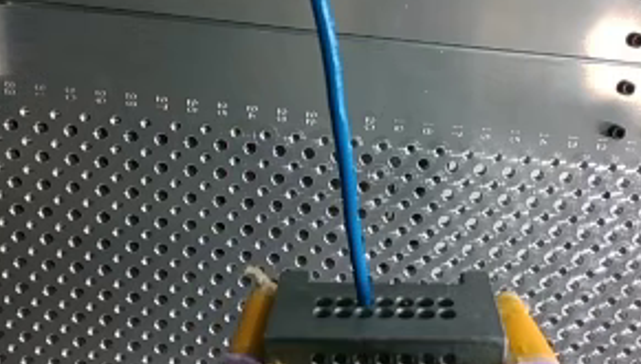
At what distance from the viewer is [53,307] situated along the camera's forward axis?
19.81 inches

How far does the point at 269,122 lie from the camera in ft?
1.493

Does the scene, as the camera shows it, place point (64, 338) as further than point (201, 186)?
Yes

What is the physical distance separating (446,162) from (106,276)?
0.258m

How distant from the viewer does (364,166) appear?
0.458 meters

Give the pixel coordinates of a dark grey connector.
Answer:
(382, 318)

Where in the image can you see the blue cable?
(338, 118)

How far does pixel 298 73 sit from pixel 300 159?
5.8cm

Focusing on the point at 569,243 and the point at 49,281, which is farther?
the point at 49,281

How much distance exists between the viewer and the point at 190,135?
0.461 m

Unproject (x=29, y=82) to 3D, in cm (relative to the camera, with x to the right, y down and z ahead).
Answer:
(-19.0, -6.5, 46.0)

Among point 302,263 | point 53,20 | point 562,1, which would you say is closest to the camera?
point 562,1

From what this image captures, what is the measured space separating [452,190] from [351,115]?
88 mm

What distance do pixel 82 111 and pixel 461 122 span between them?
254 millimetres

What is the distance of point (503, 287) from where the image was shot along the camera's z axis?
47.6 cm

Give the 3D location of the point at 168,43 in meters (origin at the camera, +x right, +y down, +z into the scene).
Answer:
(-0.098, -0.090, 0.446)

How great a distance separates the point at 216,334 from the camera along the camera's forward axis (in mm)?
501

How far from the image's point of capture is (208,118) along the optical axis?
45.7 centimetres

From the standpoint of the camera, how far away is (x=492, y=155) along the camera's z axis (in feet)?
1.476
